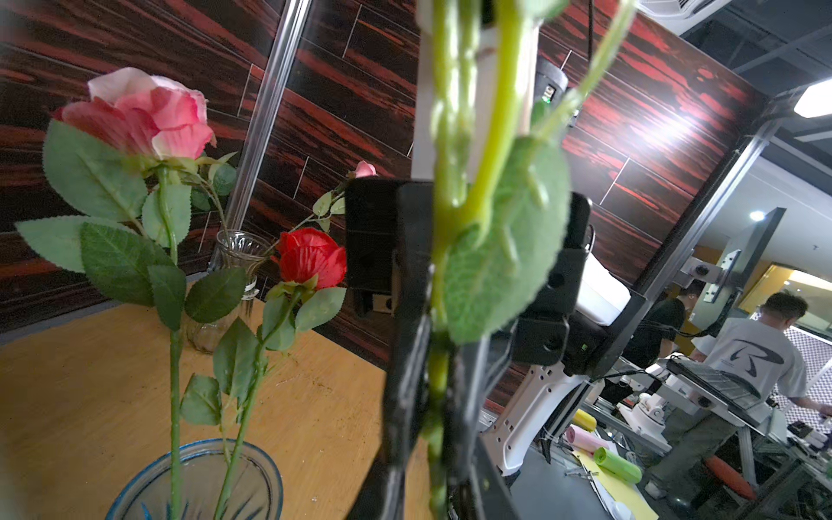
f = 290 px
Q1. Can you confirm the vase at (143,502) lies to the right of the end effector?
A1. no

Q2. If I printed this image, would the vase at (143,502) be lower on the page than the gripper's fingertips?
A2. yes

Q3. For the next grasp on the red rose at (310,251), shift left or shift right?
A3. left

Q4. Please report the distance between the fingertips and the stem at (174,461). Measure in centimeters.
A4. 23.3 cm

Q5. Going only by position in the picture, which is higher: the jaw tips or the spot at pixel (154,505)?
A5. the jaw tips

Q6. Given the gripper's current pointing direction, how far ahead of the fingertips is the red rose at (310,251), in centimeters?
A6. 19.1 cm

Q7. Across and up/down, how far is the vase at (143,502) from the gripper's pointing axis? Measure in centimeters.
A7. left by 19.1 cm, down by 13.5 cm

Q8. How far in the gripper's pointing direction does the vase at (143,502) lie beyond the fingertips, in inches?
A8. 1.7 in

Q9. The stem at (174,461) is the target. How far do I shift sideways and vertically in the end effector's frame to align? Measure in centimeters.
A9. left by 18.3 cm, down by 12.7 cm

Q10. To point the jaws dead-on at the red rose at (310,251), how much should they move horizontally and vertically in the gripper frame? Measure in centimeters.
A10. left by 11.1 cm, down by 2.9 cm

